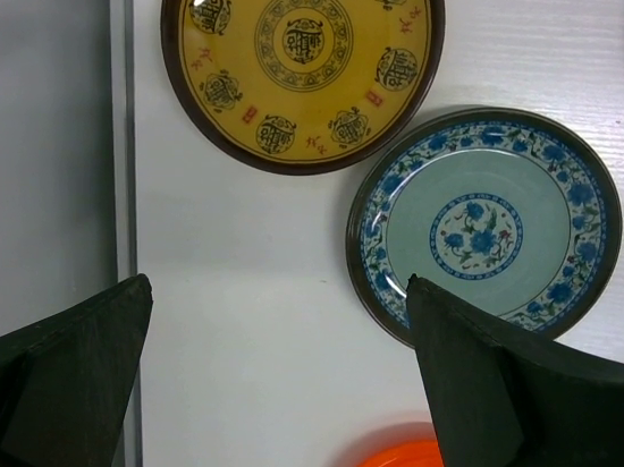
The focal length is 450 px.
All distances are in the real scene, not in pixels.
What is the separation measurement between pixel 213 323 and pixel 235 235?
66 mm

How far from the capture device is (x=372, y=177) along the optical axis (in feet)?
0.824

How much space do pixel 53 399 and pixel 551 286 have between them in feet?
0.878

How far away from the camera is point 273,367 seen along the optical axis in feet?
1.010

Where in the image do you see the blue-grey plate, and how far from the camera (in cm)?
(486, 226), 26.5 cm

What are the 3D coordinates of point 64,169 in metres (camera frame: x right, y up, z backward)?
(-0.172, 0.044, -0.300)

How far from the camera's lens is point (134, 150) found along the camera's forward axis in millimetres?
284

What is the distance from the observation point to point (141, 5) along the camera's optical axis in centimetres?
25.0

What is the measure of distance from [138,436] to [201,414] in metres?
0.063

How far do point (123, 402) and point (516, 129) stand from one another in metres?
0.227

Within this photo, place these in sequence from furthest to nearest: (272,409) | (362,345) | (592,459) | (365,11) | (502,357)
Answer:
1. (272,409)
2. (362,345)
3. (365,11)
4. (502,357)
5. (592,459)

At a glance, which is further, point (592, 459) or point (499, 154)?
point (499, 154)

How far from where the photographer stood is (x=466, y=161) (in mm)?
257

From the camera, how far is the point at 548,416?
68mm

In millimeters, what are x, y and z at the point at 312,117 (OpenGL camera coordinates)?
(0, 67, -257)

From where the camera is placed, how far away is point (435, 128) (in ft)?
0.791

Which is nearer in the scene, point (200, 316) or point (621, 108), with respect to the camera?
point (621, 108)

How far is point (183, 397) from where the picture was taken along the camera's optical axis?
32.2 cm
